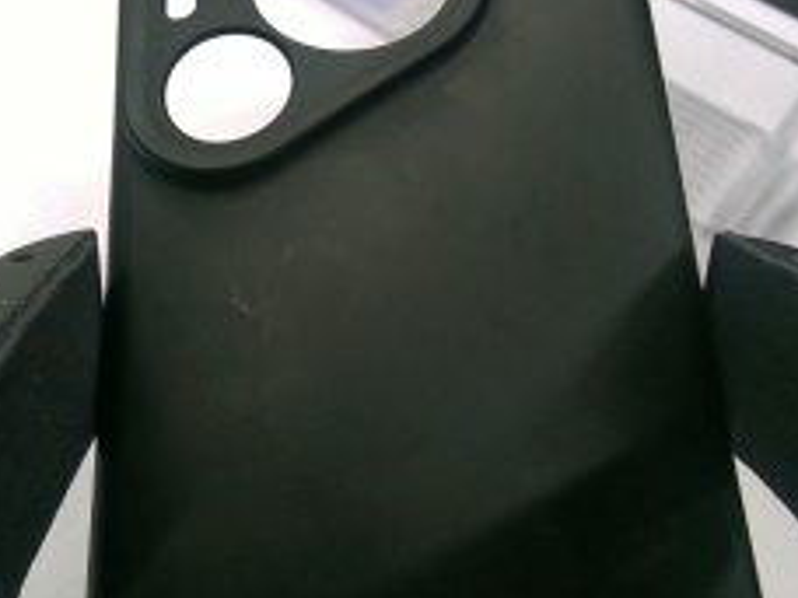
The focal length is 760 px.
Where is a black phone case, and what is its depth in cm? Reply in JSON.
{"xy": [418, 498], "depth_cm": 7.8}
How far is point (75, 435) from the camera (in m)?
0.083
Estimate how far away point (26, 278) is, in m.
0.080
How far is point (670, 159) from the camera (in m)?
0.091
